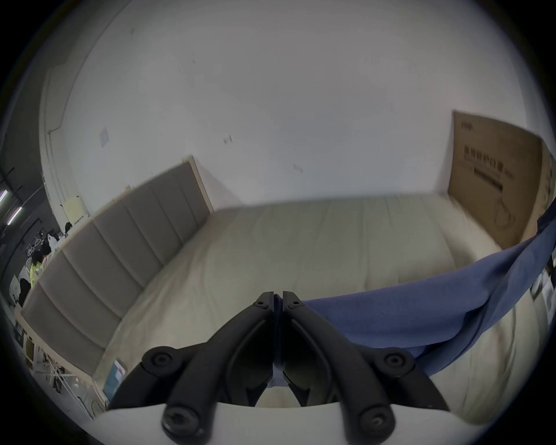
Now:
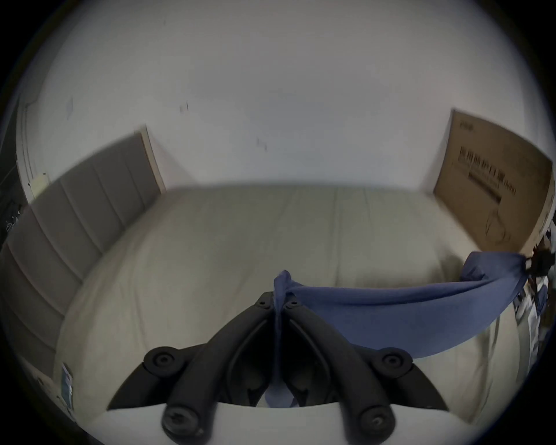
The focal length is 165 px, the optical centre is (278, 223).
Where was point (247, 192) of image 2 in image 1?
[290, 209]
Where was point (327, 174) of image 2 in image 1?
[353, 188]
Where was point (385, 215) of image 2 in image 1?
[404, 218]
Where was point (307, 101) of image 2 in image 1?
[331, 129]
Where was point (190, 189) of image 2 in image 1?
[238, 209]
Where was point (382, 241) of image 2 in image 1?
[402, 238]
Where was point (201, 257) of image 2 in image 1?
[265, 260]
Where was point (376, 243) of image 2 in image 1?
[397, 239]
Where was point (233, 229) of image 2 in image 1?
[286, 238]
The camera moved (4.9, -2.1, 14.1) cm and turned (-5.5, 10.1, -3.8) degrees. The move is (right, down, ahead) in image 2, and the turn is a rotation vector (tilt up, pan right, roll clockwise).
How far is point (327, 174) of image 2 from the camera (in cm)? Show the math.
Same point in image 1: (353, 188)
Lens distortion: too large to triangulate
Depth by eye: about 68.2 cm
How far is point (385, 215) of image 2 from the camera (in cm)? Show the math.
Same point in image 1: (404, 218)
Lens distortion: too large to triangulate
Depth by eye: about 48.0 cm
